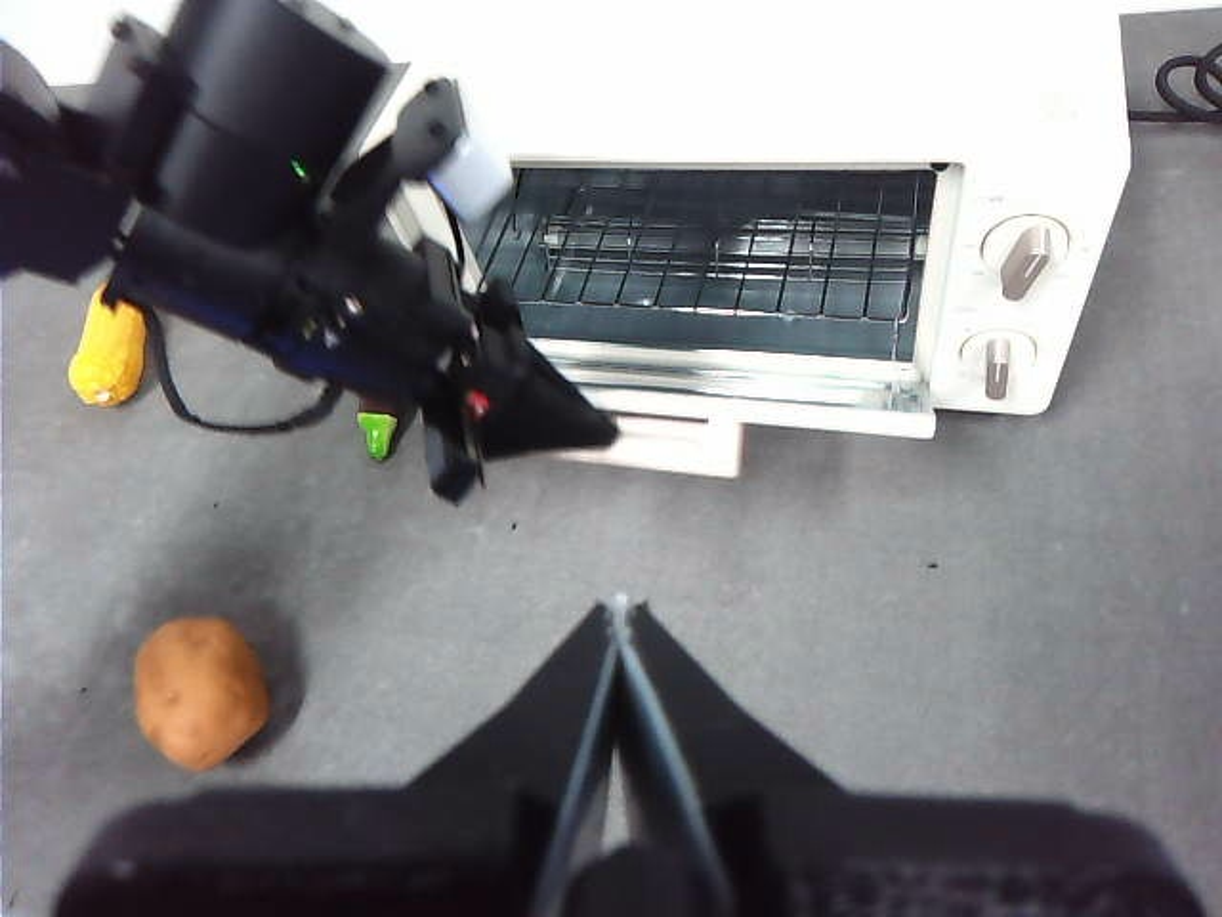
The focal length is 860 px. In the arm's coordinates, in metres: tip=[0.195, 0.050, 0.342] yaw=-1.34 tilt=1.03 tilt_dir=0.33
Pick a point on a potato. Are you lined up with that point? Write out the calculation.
Potato: pixel (201, 688)
Where the gripper would land if lowered vertically: below the picture
Error right in the picture ≈ -0.264 m
Error up in the picture ≈ 0.123 m
Picture right, in the arm's axes = (cos(yaw), sin(yaw)) = (cos(-1.34), sin(-1.34)) = (0.229, -0.973)
Picture up, in the arm's axes = (-sin(yaw), cos(yaw)) = (0.973, 0.229)
Move = error right × picture right + error up × picture up = -0.264 × (0.229, -0.973) + 0.123 × (0.973, 0.229) = (0.059, 0.285) m
Target = tip + move = (0.195, 0.050) + (0.059, 0.285) = (0.254, 0.335) m
Distance to move = √(0.059² + 0.285²) = 0.291 m
Lined up (within 0.02 m)? 0.291 ≥ 0.02, so no
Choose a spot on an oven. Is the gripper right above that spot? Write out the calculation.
Oven: pixel (802, 79)
Where the gripper would land if lowered vertically: below the picture
Error right in the picture ≈ 0.065 m
Error up in the picture ≈ 0.341 m
Picture right, in the arm's axes = (cos(yaw), sin(yaw)) = (cos(-1.34), sin(-1.34)) = (0.229, -0.973)
Picture up, in the arm's axes = (-sin(yaw), cos(yaw)) = (0.973, 0.229)
Move = error right × picture right + error up × picture up = 0.065 × (0.229, -0.973) + 0.341 × (0.973, 0.229) = (0.347, 0.015) m
Target = tip + move = (0.195, 0.050) + (0.347, 0.015) = (0.542, 0.065) m
Distance to move = √(0.347² + 0.015²) = 0.347 m
Lined up (within 0.02 m)? 0.347 ≥ 0.02, so no
